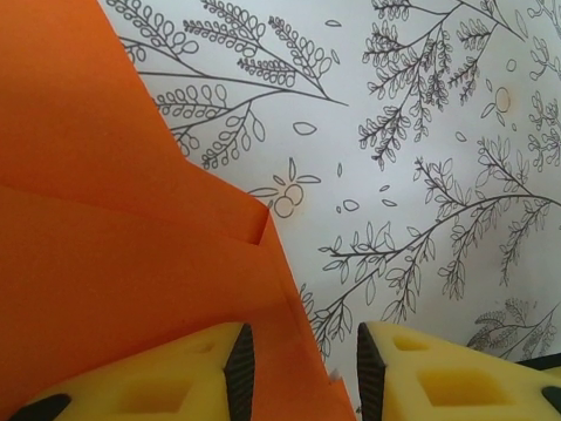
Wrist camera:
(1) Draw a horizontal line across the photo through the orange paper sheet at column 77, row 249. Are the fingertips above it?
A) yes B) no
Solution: B)
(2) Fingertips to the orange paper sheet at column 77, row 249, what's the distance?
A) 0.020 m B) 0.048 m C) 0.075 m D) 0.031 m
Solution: B)
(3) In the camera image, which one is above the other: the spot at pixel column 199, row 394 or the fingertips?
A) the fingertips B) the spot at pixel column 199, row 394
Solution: A)
